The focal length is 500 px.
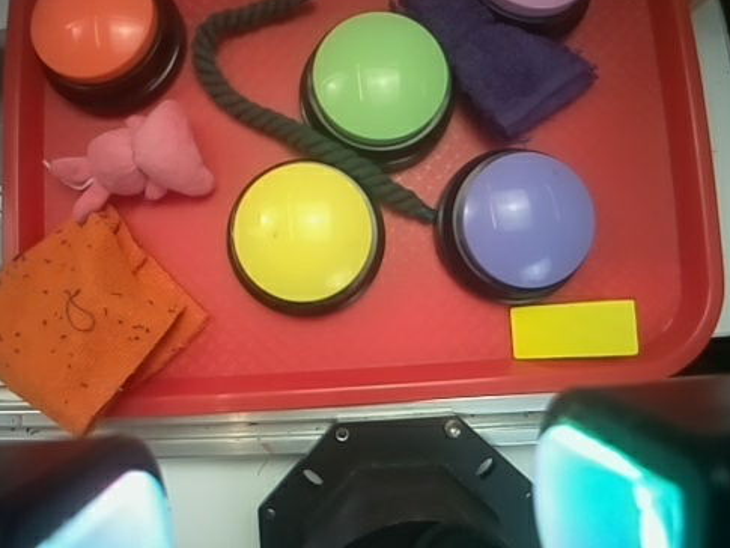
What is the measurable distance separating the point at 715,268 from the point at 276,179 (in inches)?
10.14

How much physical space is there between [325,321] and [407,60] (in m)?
0.147

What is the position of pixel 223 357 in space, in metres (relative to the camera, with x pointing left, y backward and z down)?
(0.080, -0.279, 0.047)

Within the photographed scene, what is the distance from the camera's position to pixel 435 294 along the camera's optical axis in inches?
11.27

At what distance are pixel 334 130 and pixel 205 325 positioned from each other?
130 millimetres

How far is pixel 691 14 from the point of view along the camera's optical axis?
0.306m

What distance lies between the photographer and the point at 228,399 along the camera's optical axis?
0.893 ft

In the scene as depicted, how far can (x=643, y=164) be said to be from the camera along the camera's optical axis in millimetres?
299

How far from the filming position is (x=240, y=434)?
0.914ft

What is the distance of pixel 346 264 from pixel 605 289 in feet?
0.514

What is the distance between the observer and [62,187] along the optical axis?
28.4 cm

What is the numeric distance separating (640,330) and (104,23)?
1.149 ft

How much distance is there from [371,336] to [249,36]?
0.625 ft

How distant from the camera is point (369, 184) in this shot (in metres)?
0.273

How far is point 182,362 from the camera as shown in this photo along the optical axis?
27.8 cm

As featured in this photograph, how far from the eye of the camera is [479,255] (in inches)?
10.20

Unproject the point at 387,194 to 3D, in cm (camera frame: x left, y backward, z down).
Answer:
(-1.3, -27.7, -4.4)

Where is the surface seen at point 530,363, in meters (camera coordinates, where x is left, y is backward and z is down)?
(-0.095, -0.282, 0.051)
